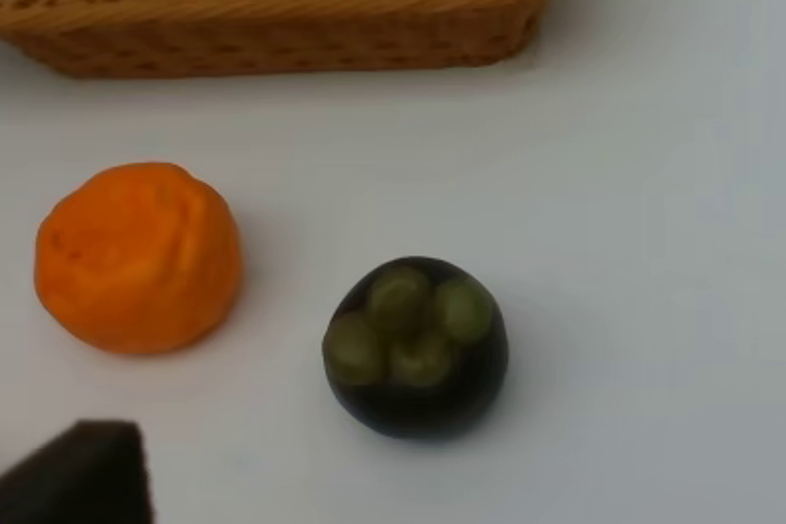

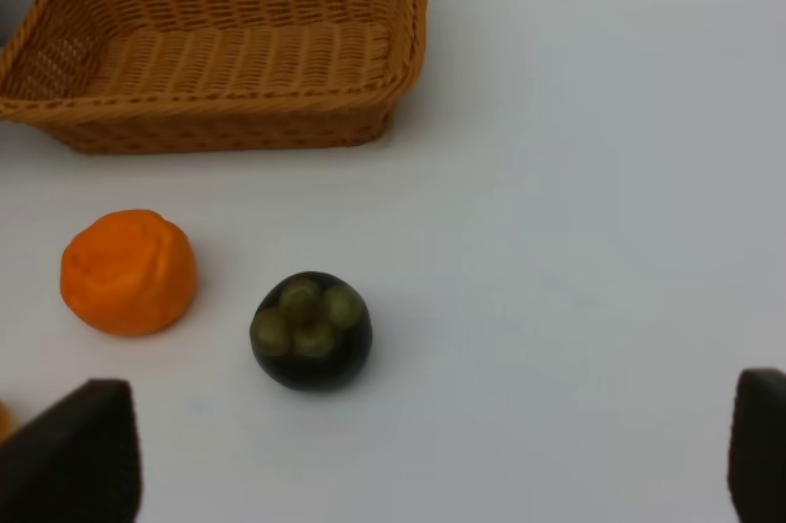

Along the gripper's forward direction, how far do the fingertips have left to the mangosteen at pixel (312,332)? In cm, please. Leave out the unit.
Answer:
23.5
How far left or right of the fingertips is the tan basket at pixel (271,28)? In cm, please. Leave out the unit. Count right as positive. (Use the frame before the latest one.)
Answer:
-11.4
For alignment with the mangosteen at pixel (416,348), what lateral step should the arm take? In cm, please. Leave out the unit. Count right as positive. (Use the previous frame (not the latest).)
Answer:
-4.5
